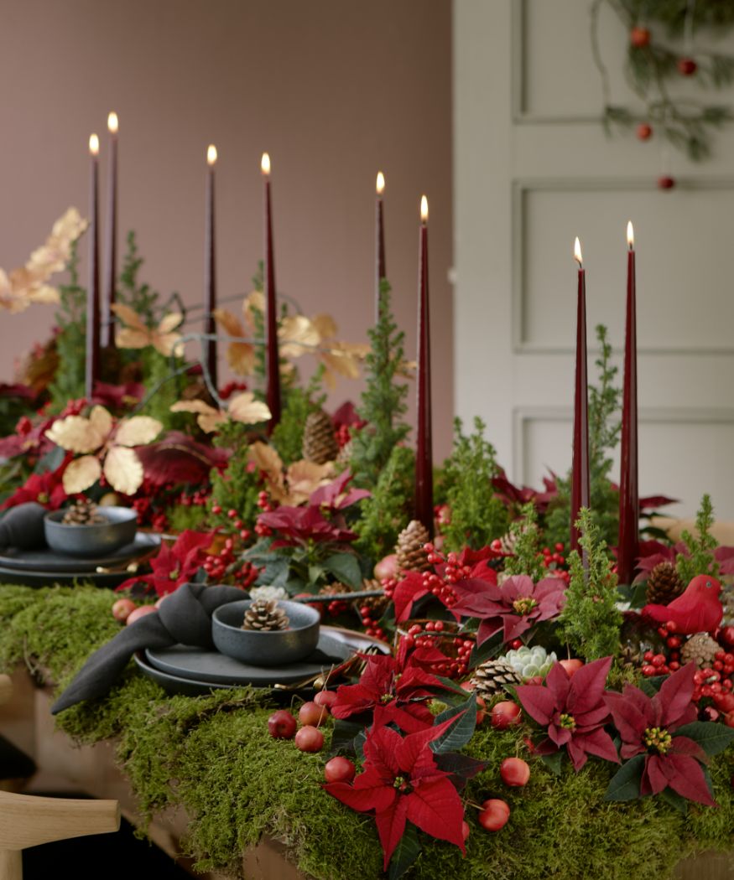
Based on the photo, the length of the dark grey plate at column 242, row 672 is estimated at 0.27 meters.
From one end to the other, the grey ceramic bowl at column 266, row 640 is roughly 0.11 meters.
The distance separating the green conifer sprig at column 382, row 398 and the grey ceramic bowl at column 266, row 640 is roughly 0.55 meters.
The overall length of the dark red taper candle at column 630, row 434 works out to 0.40 meters.
